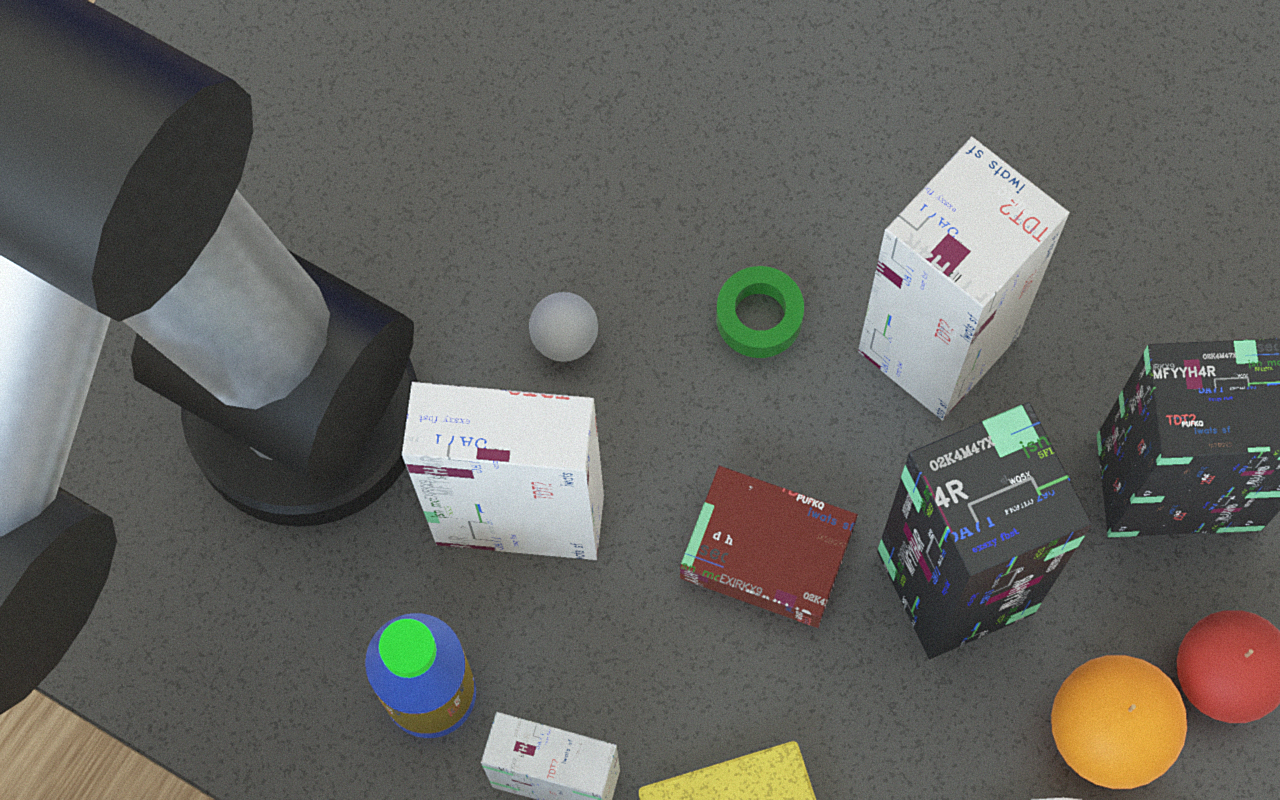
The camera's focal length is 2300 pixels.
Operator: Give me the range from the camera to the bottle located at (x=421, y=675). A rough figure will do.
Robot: It's 1.3 meters away.
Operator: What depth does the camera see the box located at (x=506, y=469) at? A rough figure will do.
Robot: Roughly 1.2 meters from the viewpoint.
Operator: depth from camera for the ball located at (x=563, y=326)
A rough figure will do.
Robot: 1.4 meters or so.
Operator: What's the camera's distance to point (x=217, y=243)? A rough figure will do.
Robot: About 1.0 meters.
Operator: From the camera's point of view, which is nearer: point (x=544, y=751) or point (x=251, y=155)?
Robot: Point (x=544, y=751) is in front.
